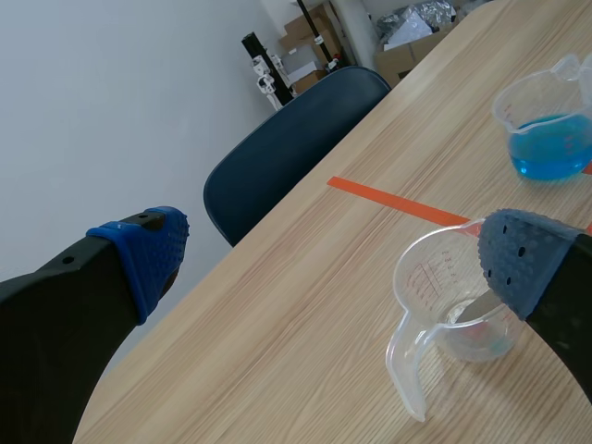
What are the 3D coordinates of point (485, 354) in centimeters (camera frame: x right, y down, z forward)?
(15.1, 10.2, 29.2)

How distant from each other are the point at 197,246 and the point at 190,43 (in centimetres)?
91.3

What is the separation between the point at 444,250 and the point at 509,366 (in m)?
0.106

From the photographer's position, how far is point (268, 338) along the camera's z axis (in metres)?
0.443

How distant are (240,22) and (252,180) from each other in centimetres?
170.5

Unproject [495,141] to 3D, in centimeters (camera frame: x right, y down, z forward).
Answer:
(25.5, -11.4, 46.9)

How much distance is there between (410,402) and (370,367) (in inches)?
2.81

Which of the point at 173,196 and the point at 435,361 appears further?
the point at 173,196

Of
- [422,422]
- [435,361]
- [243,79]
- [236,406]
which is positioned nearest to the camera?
[422,422]

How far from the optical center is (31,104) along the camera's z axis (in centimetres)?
94.9

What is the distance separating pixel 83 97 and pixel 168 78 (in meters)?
0.398

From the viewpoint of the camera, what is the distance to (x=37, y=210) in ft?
2.900

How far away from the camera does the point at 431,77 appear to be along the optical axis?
660 millimetres

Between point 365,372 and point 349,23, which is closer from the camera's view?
point 365,372

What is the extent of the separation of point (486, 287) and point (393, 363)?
5.57 inches

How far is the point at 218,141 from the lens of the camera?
1.548 m

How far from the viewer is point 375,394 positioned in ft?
1.089

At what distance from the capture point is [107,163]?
3.540 ft

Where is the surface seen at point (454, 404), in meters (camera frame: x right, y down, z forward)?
(0.126, 0.143, 0.293)

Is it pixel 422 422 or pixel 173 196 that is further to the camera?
pixel 173 196

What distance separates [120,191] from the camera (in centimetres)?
108.8

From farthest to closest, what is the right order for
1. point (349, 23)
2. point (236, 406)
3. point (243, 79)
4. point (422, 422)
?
point (349, 23)
point (243, 79)
point (236, 406)
point (422, 422)

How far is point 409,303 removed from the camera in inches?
11.46
